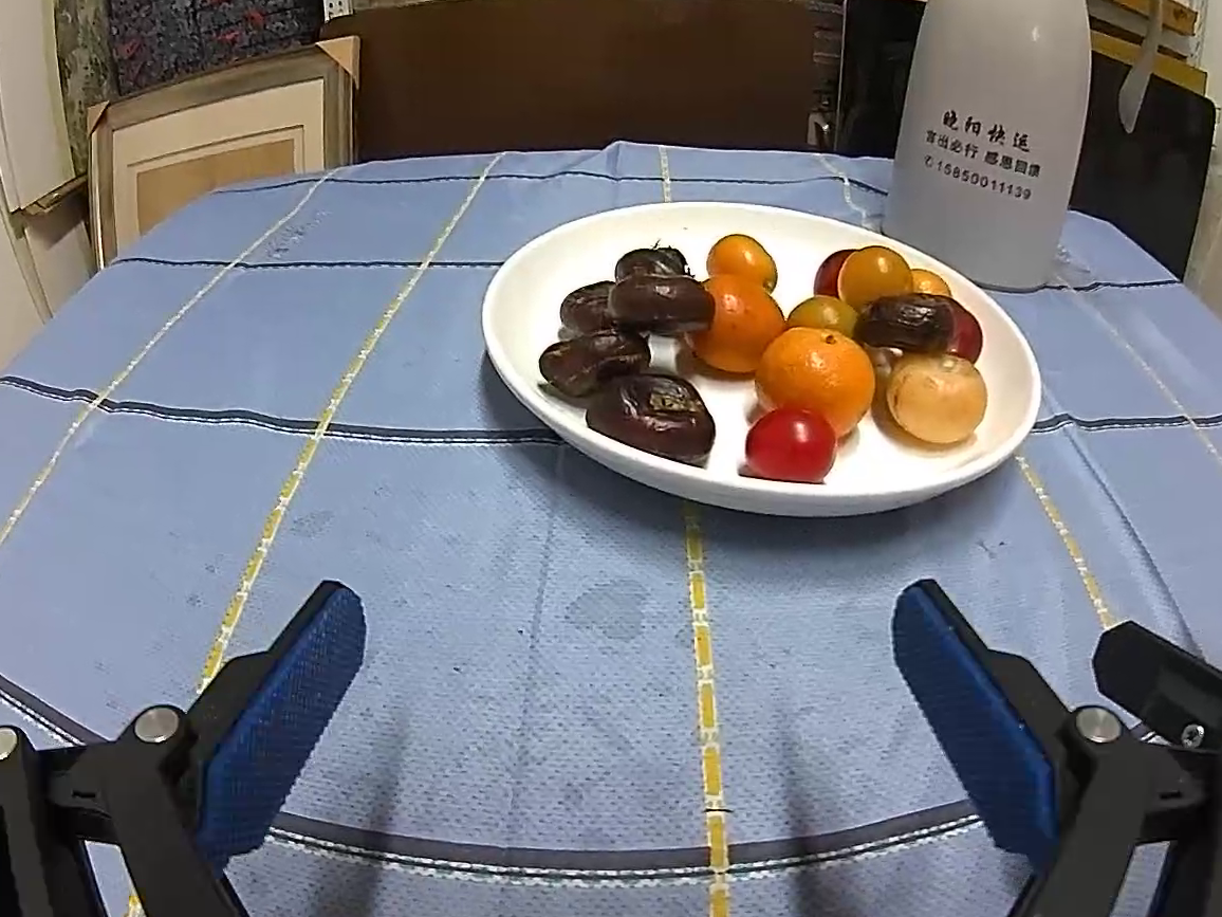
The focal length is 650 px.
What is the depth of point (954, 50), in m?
0.339
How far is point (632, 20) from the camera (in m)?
0.987
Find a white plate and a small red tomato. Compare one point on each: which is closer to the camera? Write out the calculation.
White plate: at (797, 243), depth ≈ 38.1 cm
Small red tomato: at (792, 443), depth ≈ 21.6 cm
Comparison: 21.6 < 38.1
Answer: small red tomato
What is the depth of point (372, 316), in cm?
34.1
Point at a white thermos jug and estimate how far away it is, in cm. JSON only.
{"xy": [997, 90], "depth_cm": 32.9}
